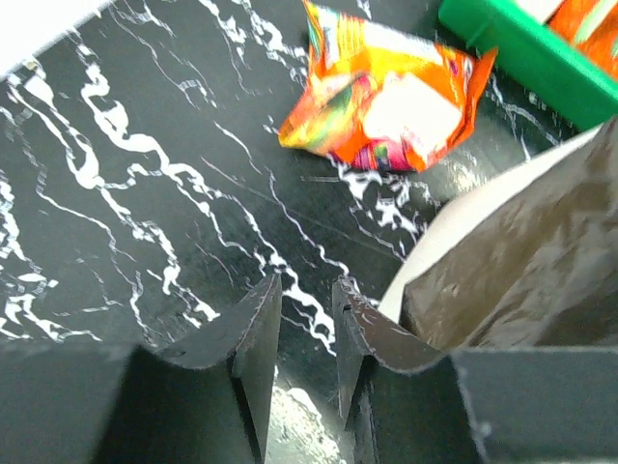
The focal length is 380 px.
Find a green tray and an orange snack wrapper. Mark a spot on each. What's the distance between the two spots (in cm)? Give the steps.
Green tray: at (580, 91), depth ≈ 28.2 cm
Orange snack wrapper: at (389, 101), depth ≈ 26.9 cm
Gap across the image ≈ 14.9 cm
Depth gap = 28.2 - 26.9 = 1.3 cm
Distance = sqrt(gap across the image^2 + depth gap^2) = sqrt(14.9^2 + 1.3^2) = 15.0 cm
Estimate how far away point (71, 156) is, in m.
0.287
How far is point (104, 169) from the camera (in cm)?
28.8
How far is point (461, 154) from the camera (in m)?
0.315
